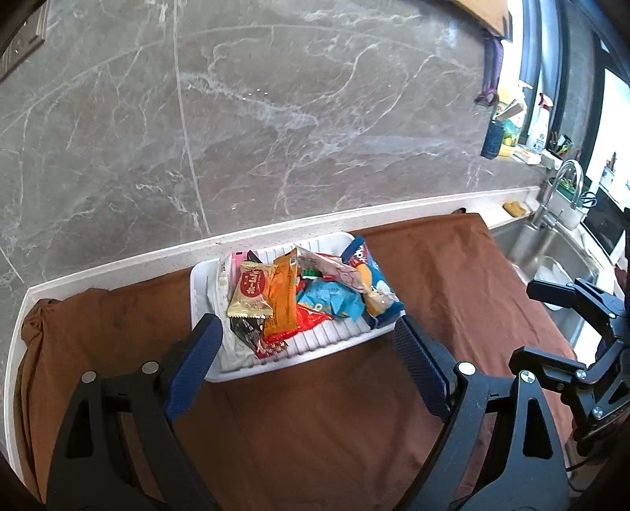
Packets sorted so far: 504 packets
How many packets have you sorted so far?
504 packets
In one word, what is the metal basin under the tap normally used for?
Washing
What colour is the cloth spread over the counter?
The cloth is brown.
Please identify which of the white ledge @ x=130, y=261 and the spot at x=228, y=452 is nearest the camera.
the spot at x=228, y=452
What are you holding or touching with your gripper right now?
I'm not holding anything in my gripper.
